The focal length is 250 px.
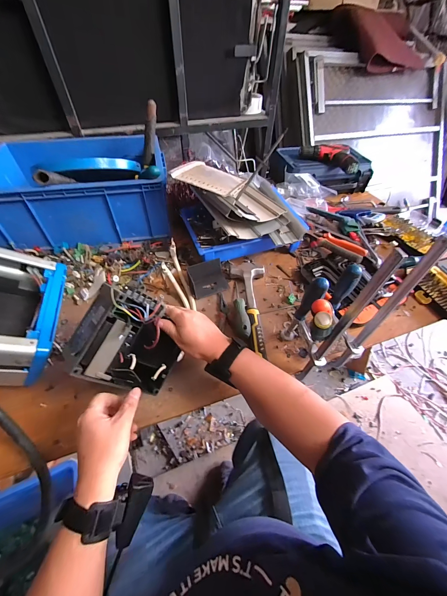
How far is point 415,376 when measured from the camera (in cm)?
116.4

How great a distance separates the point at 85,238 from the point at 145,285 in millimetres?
241

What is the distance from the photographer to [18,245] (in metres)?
0.654

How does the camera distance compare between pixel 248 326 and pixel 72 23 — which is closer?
pixel 248 326

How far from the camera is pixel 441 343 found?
128.0 cm

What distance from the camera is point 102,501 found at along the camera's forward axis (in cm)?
28.2

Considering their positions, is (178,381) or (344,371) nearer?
(178,381)

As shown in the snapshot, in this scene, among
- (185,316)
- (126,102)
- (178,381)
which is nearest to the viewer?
(185,316)

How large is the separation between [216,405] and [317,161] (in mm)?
1057

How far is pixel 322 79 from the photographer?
1.395 m

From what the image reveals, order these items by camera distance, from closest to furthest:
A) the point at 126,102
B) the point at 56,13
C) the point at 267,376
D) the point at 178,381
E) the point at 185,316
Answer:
the point at 267,376, the point at 185,316, the point at 178,381, the point at 56,13, the point at 126,102

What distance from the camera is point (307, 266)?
0.687m

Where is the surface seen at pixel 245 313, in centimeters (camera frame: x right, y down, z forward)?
(4.9, 3.4, 55.1)

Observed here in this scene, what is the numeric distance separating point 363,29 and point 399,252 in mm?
1573

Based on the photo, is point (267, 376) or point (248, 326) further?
point (248, 326)

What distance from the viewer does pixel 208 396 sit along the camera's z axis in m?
0.485

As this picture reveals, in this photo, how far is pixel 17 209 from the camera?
23.81 inches

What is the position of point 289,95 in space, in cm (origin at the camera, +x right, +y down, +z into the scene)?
(39.2, -119.9, 146.9)

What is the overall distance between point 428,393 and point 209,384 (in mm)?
1162

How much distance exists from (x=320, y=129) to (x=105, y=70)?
1315 millimetres

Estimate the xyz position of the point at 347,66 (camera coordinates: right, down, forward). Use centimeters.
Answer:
(70.8, -131.7, 141.1)

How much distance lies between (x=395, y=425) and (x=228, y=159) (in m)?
1.407

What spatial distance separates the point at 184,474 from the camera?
3.058 ft
